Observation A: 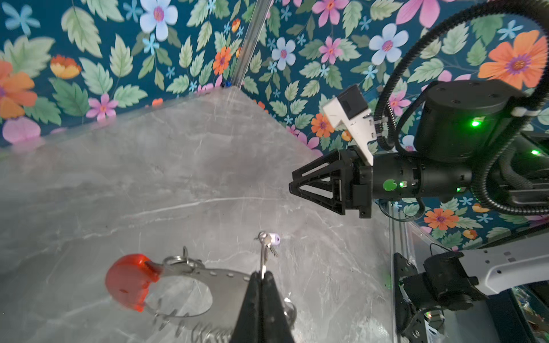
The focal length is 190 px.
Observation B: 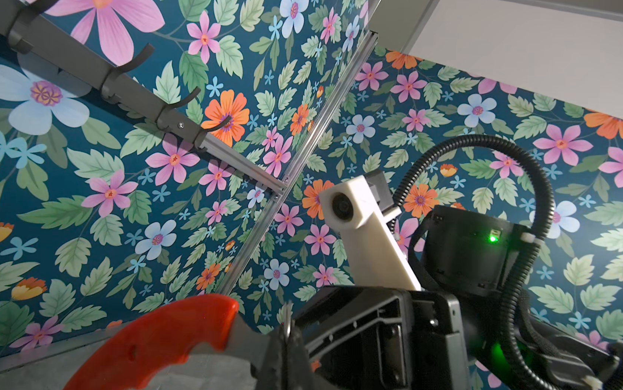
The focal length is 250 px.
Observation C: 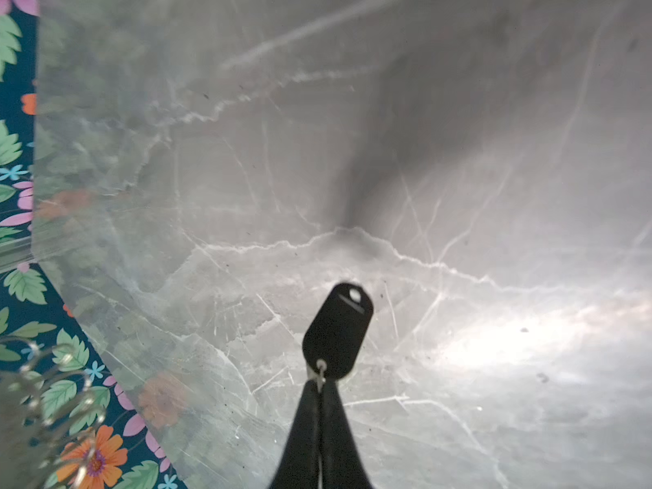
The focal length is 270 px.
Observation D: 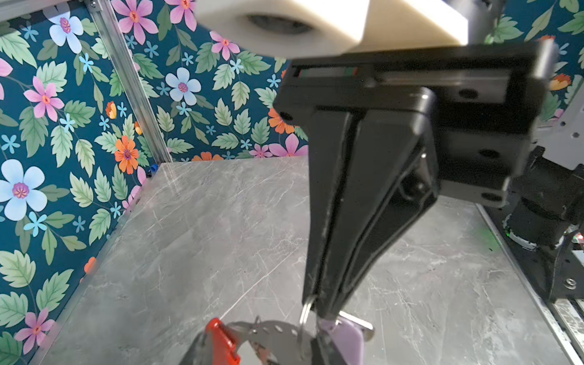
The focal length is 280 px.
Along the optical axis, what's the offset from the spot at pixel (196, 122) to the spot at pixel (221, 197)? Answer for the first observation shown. -10.1 centimetres
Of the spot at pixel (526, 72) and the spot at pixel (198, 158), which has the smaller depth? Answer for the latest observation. the spot at pixel (526, 72)
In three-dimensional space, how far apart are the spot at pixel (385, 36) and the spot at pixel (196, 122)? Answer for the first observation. 54.9 centimetres
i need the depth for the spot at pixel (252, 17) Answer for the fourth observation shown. 6.5 centimetres
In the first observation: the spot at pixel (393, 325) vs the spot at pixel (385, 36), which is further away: the spot at pixel (385, 36)
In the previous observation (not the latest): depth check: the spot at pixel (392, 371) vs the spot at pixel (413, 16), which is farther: the spot at pixel (392, 371)
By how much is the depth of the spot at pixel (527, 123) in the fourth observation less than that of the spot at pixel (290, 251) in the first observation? 29.9 centimetres
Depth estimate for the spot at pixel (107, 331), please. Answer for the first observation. 22.8 centimetres
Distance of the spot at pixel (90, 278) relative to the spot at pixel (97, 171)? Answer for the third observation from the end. 18.9 centimetres
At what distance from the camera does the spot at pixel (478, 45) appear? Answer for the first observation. 44.4 centimetres
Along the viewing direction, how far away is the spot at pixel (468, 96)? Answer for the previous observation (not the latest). 10.3 centimetres
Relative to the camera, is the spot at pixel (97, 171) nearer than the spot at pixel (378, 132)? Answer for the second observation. yes
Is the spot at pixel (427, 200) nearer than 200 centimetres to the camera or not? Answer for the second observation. yes
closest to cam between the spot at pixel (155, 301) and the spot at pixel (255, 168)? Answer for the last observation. the spot at pixel (155, 301)
